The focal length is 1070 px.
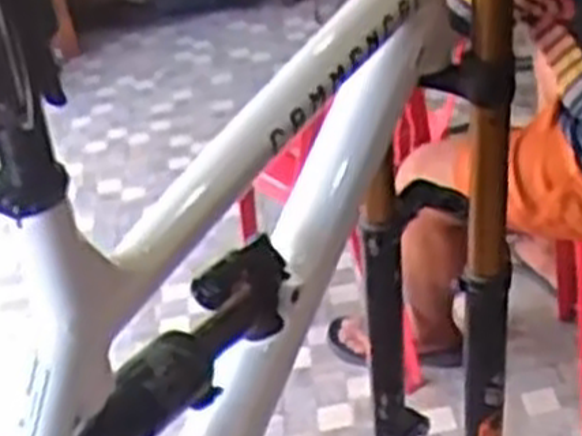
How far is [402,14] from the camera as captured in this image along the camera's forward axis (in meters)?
0.946

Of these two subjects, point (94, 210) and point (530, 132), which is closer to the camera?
point (530, 132)

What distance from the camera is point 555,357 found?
211.7 centimetres

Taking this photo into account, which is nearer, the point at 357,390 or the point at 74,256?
the point at 74,256

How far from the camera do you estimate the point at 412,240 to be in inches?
74.98

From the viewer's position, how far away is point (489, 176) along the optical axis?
3.493ft

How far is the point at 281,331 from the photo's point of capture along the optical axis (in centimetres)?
89.9

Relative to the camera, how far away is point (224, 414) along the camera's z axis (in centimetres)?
87.6

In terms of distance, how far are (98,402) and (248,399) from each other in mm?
191

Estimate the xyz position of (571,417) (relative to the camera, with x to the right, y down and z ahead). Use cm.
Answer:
(52.4, 37.3, 197.8)

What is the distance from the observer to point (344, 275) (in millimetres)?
2395

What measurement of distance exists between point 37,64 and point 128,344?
5.945ft

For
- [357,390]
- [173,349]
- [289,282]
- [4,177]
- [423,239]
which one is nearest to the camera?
[4,177]

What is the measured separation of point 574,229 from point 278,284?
934 millimetres

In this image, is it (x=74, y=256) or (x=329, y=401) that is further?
(x=329, y=401)

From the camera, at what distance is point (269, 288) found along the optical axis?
2.912 ft

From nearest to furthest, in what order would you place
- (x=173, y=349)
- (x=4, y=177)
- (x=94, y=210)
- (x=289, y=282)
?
(x=4, y=177) < (x=173, y=349) < (x=289, y=282) < (x=94, y=210)

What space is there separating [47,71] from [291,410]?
5.286 ft

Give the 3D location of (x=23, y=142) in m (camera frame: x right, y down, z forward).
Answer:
(-0.146, -0.042, 0.598)

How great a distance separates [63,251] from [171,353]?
0.164m

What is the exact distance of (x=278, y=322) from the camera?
896mm

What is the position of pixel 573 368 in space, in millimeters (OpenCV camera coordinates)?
(551, 295, 2069)

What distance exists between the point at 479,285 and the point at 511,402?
3.043 feet
